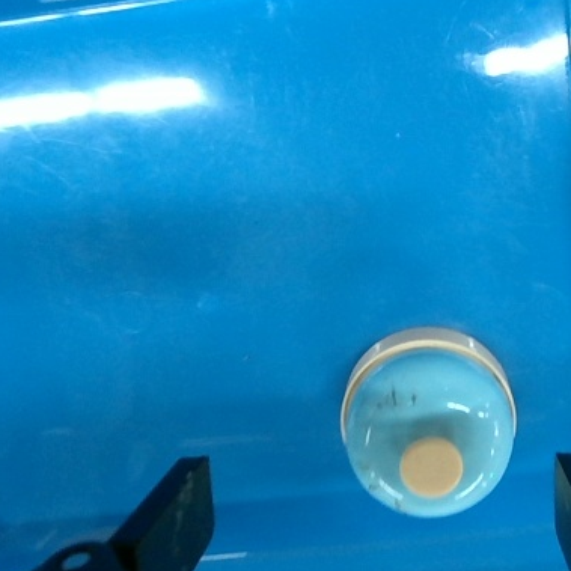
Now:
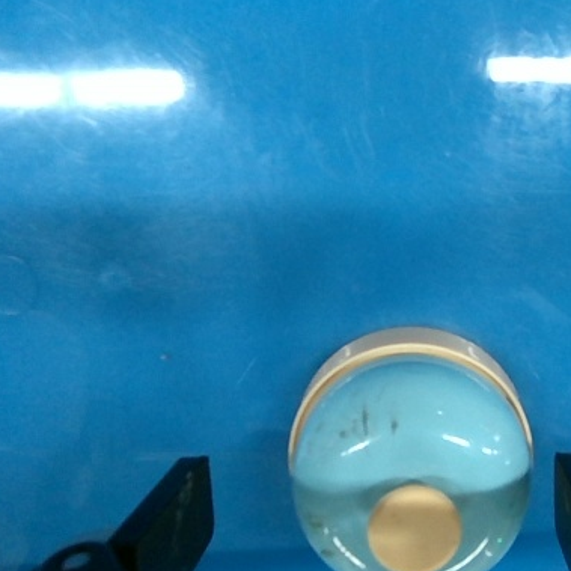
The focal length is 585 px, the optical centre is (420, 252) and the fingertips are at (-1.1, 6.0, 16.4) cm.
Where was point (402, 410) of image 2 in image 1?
[419, 388]
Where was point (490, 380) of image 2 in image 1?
[482, 363]
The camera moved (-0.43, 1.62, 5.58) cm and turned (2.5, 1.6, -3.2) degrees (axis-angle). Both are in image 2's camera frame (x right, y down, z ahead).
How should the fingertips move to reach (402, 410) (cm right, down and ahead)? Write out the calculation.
Match in image 1: (419, 388)
Lens distortion: small
Without the rotation = (419, 388) rotated by (-2.5, -1.6, 3.2) degrees = (394, 415)
Disparity in x = 394 - 402 = -8 px, too small to triangulate
Estimated depth ~ 13.2 cm
Right of the camera = (x - centre x) * depth / focal length = (402 - 420) * 13.2 / 585 = -0.4 cm
Down from the camera = (y - centre y) * depth / focal length = (410 - 252) * 13.2 / 585 = 3.6 cm
From the fingertips = (right, down, depth) - fingertips = (-0.4, 3.6, 13.2) - (-1.1, 6.0, 16.4) = (0.7, -2.4, -3.2) cm
Would the fingertips close on that exact spot? no
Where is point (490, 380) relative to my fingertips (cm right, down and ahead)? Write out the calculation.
Match in image 1: (482, 363)
Lens distortion: small
Without the rotation = (482, 363) rotated by (-2.5, -1.6, 3.2) degrees = (459, 392)
Disparity in x = 459 - 490 = -31 px
Pixels from centre = 459 - 420 = 39 px
Depth = (focal length * move right - pixels from centre * move ahead) / disparity = (585 * (-0.43) - 39 * 5.58) / (-31) = (-251.55 - 217.62) / (-31) = -469.17 / (-31) = 15.1 cm
Right of the camera = (x - centre x) * depth / focal length = (490 - 420) * 15.1 / 585 = 1.8 cm
Down from the camera = (y - centre y) * depth / focal length = (380 - 252) * 15.1 / 585 = 3.3 cm
From the fingertips = (right, down, depth) - fingertips = (1.8, 3.3, 15.1) - (-1.1, 6.0, 16.4) = (2.9, -2.7, -1.3) cm
Would the fingertips close on that exact spot? no
